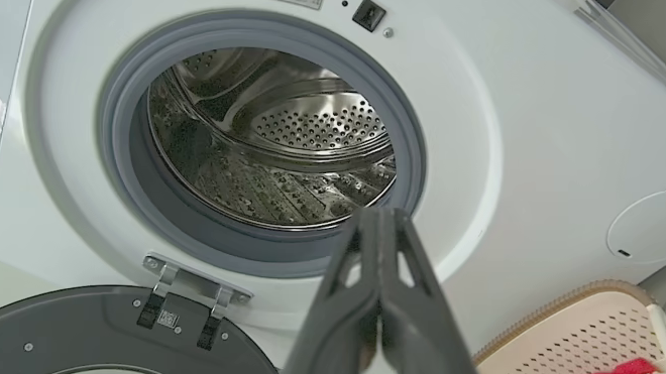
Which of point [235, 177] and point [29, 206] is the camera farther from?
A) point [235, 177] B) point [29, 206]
A)
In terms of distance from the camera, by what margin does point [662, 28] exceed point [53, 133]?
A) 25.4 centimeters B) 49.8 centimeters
A)
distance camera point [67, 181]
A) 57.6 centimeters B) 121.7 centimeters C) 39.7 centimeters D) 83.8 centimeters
A)
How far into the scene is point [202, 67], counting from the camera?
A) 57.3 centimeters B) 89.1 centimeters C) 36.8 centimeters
B)
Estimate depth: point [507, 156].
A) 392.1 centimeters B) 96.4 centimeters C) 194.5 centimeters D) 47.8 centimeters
D)
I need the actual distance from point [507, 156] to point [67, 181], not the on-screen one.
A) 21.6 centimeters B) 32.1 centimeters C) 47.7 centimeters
C)
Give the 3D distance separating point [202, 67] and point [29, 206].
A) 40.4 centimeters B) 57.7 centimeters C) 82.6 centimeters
A)
